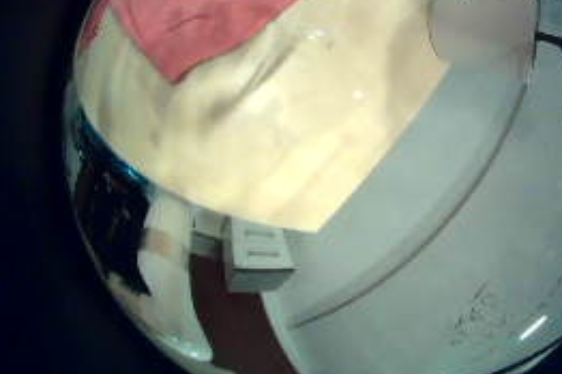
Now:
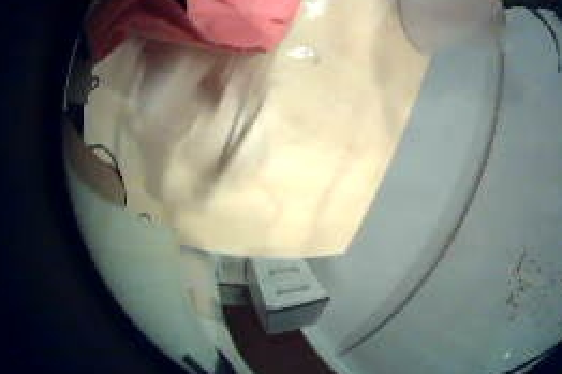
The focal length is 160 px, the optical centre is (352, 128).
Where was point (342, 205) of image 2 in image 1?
[323, 187]
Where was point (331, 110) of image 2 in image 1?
[334, 94]
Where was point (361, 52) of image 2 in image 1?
[379, 44]
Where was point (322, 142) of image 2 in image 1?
[318, 123]
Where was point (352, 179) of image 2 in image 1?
[340, 165]
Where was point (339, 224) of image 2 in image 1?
[317, 204]
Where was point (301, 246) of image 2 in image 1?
[275, 215]
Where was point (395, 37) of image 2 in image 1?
[419, 37]
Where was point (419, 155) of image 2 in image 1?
[413, 159]
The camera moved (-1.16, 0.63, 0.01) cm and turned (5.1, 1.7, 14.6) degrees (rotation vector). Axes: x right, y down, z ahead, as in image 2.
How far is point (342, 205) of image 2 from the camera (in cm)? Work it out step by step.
Match in image 1: (323, 187)
Lens distortion: small
Corrected for the turn = (323, 187) rotated by (-5.1, -1.7, -14.6) degrees = (335, 210)
Shift in x = 335 − 342 = -7 px, too small to triangulate
Depth ≈ 30.8 cm
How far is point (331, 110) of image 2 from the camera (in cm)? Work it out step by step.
Match in image 1: (334, 94)
Lens distortion: small
Corrected for the turn = (334, 94) rotated by (-5.1, -1.7, -14.6) degrees = (323, 115)
Shift in x = 323 − 331 = -8 px, too small to triangulate
Depth ≈ 25.2 cm
